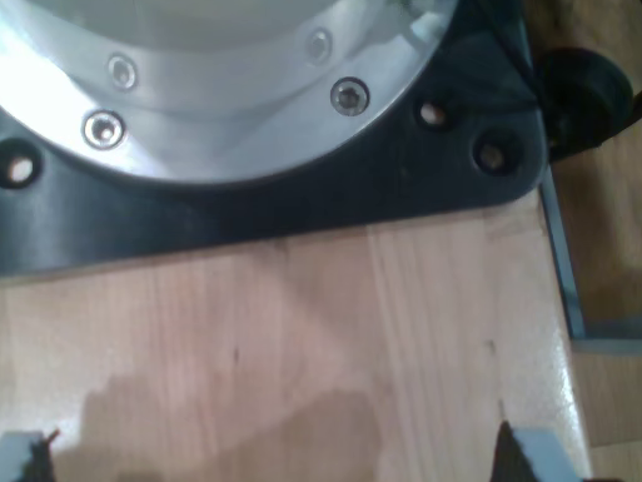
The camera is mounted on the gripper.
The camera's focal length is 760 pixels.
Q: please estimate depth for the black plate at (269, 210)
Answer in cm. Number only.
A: 16.4
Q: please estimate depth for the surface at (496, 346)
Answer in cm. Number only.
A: 17.7
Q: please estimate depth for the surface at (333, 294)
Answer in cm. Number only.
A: 17.7
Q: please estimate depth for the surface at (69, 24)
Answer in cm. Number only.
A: 10.1
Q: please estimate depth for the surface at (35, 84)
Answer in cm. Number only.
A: 16.1
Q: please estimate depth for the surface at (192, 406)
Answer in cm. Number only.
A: 17.2
